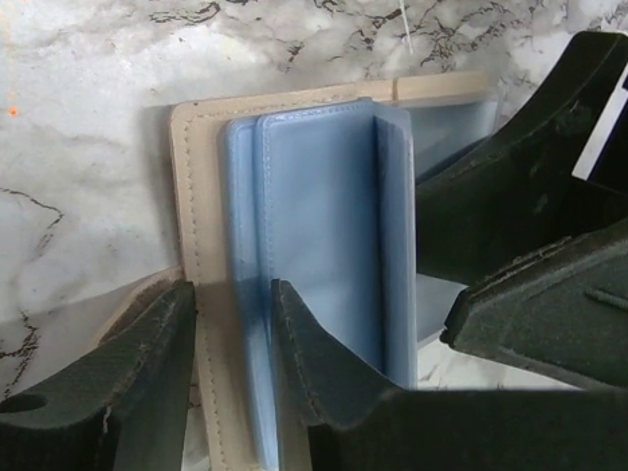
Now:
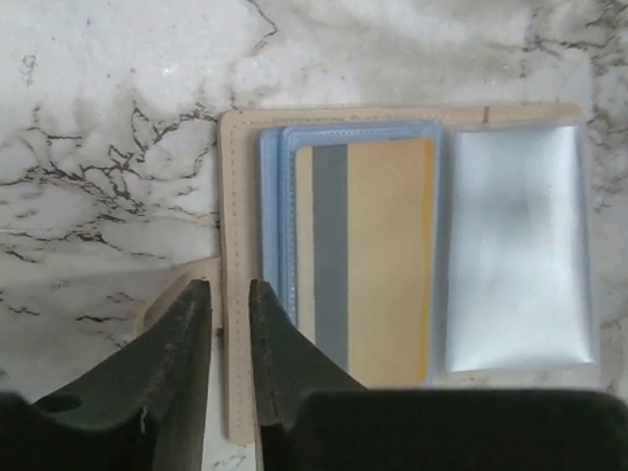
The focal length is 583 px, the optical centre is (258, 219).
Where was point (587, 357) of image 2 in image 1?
hidden
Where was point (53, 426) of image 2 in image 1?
on the gripper
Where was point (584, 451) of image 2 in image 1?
on the gripper
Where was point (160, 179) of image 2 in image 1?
out of view
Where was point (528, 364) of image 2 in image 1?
hidden
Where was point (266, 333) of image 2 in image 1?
on the gripper
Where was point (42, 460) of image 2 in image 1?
on the gripper
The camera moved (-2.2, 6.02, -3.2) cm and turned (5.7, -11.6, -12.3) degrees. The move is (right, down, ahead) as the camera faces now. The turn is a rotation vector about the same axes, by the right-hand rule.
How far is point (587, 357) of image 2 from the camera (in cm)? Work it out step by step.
Match in image 1: hidden, so can't triangulate
Estimated depth ≈ 22.0 cm
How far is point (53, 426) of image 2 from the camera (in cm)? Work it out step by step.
Match in image 1: it moves with the camera, so can't triangulate
Estimated depth ≈ 4.1 cm
